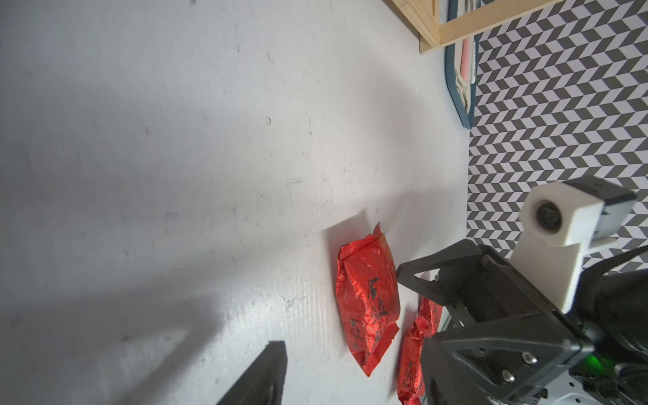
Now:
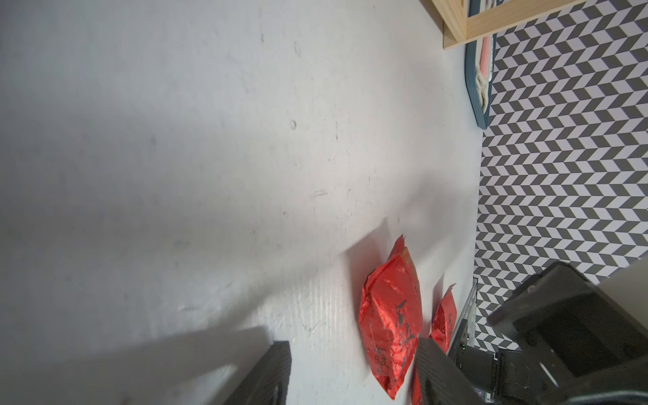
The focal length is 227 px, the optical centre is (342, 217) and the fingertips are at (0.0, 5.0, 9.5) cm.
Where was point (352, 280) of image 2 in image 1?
[330, 261]
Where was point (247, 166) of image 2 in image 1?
[227, 154]
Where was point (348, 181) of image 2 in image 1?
[323, 172]
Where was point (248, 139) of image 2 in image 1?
[227, 132]
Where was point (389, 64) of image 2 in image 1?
[362, 69]
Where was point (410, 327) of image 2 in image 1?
[383, 303]
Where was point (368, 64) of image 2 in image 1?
[340, 69]
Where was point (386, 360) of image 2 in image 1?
[360, 332]
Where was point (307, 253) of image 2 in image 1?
[285, 232]
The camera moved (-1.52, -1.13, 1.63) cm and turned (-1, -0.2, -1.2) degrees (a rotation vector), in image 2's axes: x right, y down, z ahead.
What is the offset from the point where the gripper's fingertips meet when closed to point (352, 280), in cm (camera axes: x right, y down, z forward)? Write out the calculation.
Same point in image 1: (330, 261)
Lens distortion: small
Without the rotation = (330, 261) rotated by (1, 0.2, 1.2) degrees = (330, 257)
Parallax in y = 257 - 280 = -23 px
Pixels from centre = 257 - 217 = 40 px
Depth = (focal length * move down - pixels from centre * move ahead) / parallax = (227 * (-1.13) - 40 * 1.63) / (-23) = (-256.51 - 65.2) / (-23) = -321.71 / (-23) = 14.0 cm
Right of the camera ~ 0.6 cm
Down from the camera ~ 3.7 cm
From the fingertips = (right, down, depth) - fingertips = (0.6, 3.7, 14.0) - (0.0, 5.0, 9.5) = (0.6, -1.3, 4.5) cm
Between the fingers? no
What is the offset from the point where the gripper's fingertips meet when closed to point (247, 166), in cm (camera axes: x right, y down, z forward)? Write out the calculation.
Same point in image 1: (227, 154)
Lens distortion: small, but non-square pixels can throw off triangulation
Depth by eye ~ 8.4 cm
Right of the camera = (x - centre x) * depth / focal length = (247 - 342) * 8.4 / 227 = -3.5 cm
Down from the camera = (y - centre y) * depth / focal length = (166 - 217) * 8.4 / 227 = -1.9 cm
From the fingertips = (right, down, depth) - fingertips = (-3.5, -1.9, 8.4) - (0.0, 5.0, 9.5) = (-3.5, -6.9, -1.1) cm
Between the fingers? no
